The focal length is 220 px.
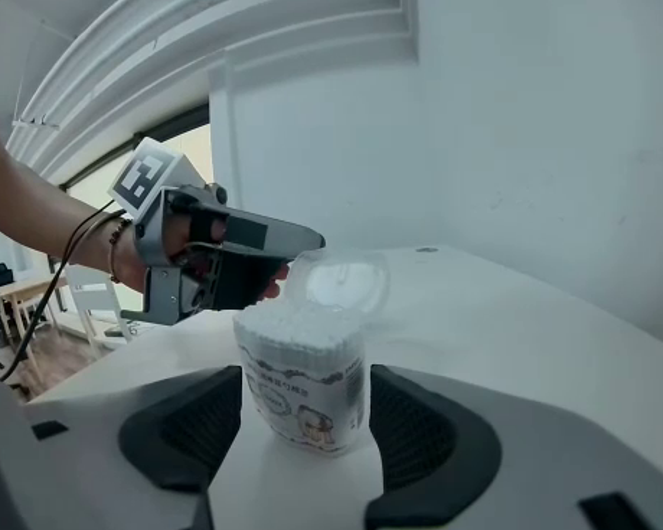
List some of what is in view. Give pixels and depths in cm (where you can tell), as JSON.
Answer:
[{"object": "cotton swab container", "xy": [301, 379], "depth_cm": 7.5}, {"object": "clear round lid", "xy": [342, 283]}]

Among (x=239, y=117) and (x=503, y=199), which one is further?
(x=239, y=117)

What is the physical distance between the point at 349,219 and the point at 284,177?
1.174ft

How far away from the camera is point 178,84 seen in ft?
2.743

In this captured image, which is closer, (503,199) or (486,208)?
(503,199)

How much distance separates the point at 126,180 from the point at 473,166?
2.562ft

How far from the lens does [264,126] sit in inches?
35.54

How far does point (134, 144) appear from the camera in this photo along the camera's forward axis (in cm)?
117.2

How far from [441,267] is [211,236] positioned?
1.540 feet

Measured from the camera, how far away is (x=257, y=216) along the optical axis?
0.151 meters

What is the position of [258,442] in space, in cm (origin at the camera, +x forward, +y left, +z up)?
(11.3, 4.4, -11.5)

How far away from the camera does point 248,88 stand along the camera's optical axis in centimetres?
86.3

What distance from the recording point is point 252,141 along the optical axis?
924 mm

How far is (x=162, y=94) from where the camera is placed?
86.7 centimetres

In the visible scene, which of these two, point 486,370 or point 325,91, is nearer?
point 486,370

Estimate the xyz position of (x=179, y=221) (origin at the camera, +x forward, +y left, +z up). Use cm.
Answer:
(14.4, 11.8, 3.4)

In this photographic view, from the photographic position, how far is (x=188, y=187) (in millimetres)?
146

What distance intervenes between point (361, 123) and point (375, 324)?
91.9cm
